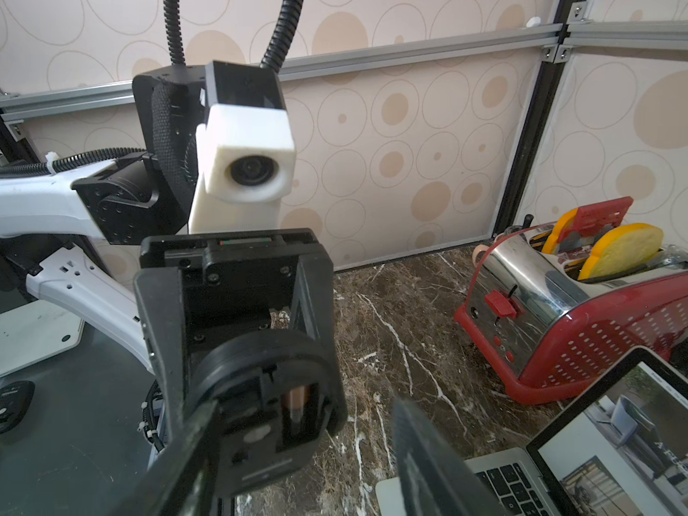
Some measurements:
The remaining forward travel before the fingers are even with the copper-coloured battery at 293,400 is 0.015 m.
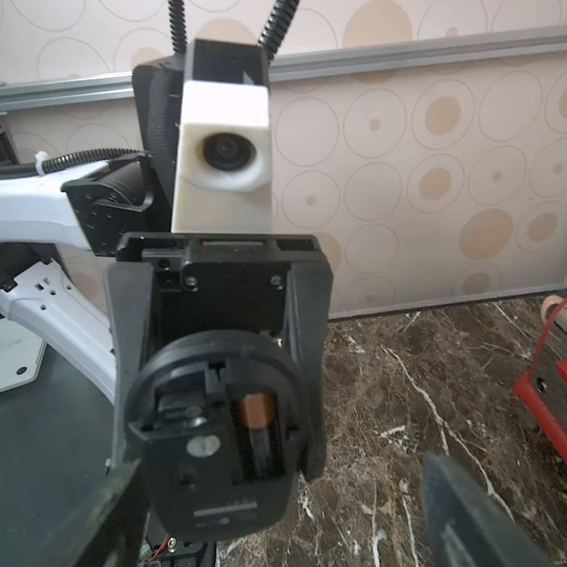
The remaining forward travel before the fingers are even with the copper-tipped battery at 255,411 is 0.029 m.
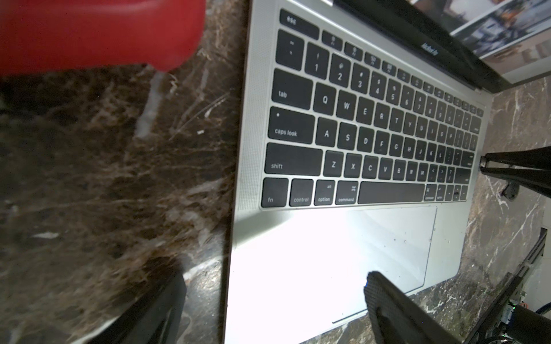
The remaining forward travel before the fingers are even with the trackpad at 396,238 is 0.071 m.
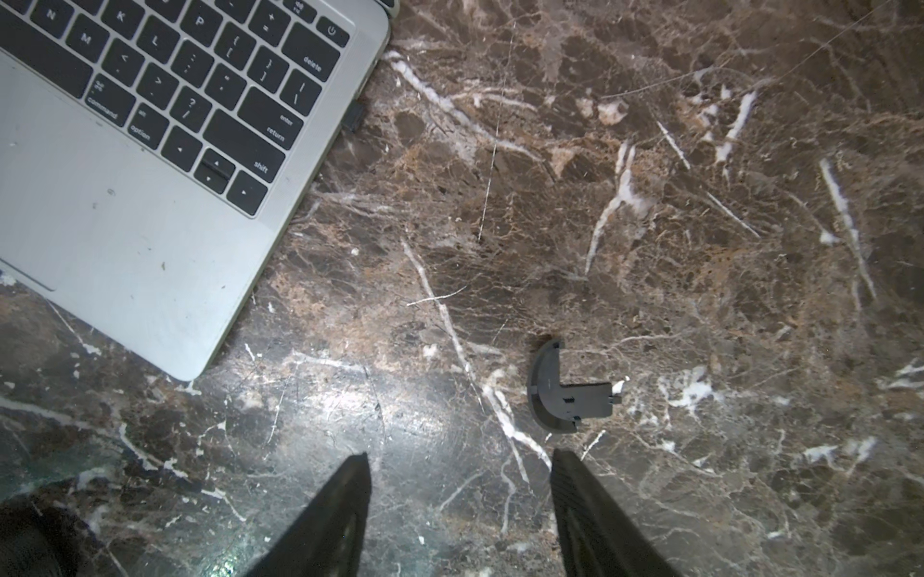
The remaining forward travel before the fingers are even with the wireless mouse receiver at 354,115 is 0.122 m.
